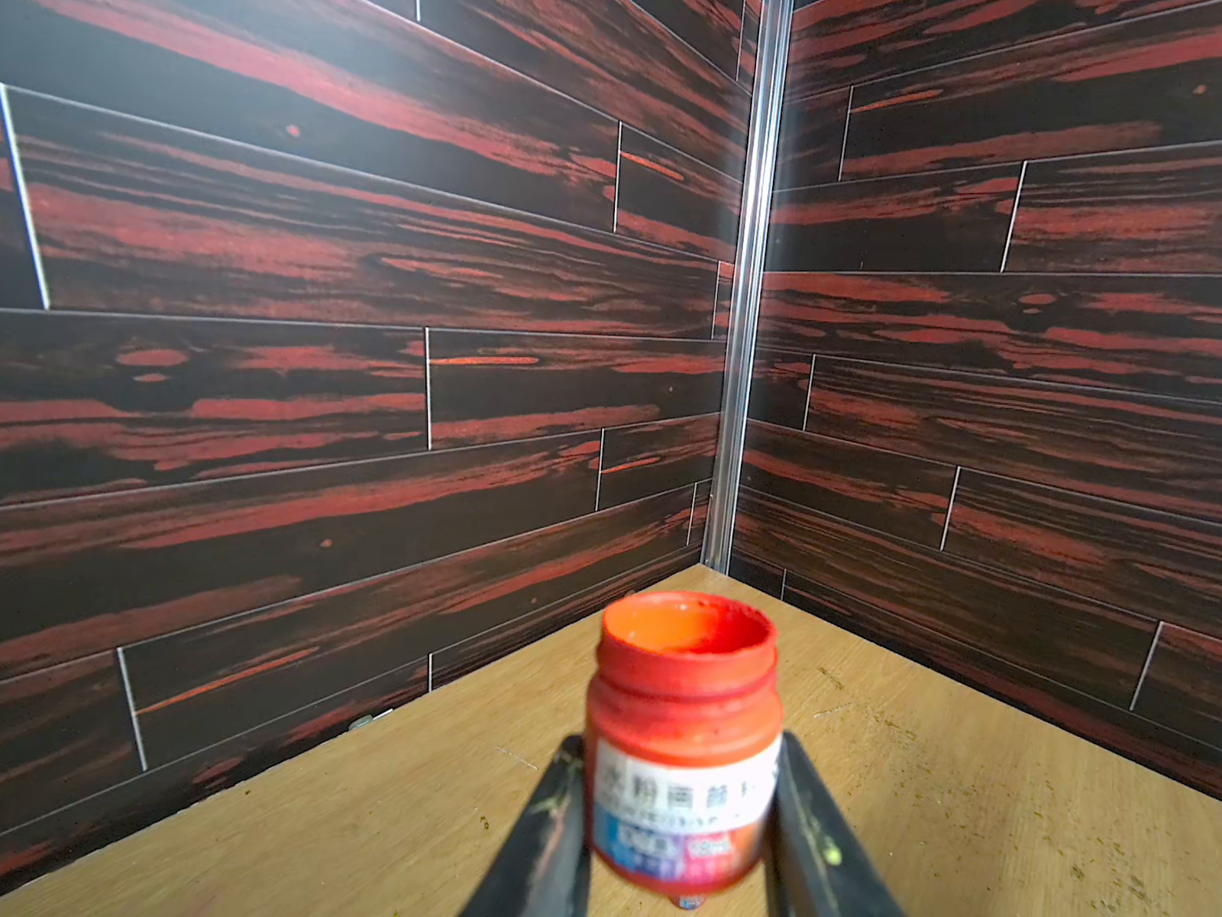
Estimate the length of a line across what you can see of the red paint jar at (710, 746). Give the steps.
True span ~ 2.9 cm
Edges: (586, 743), (778, 749)
Span in the image = sqrt((778 - 586)**2 + (749 - 743)**2) = 192 px
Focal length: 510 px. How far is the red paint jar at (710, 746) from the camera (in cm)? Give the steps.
Distance = focal length * true span / span in the image = 510 * 2.9 / 192 = 7.7 cm
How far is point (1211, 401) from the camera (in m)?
0.51
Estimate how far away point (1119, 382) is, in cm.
54.8
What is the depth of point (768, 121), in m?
0.75
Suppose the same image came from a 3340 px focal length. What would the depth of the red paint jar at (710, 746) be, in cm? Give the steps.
Distance = focal length * true span / span in the image = 3340 * 2.9 / 192 = 50.4 cm
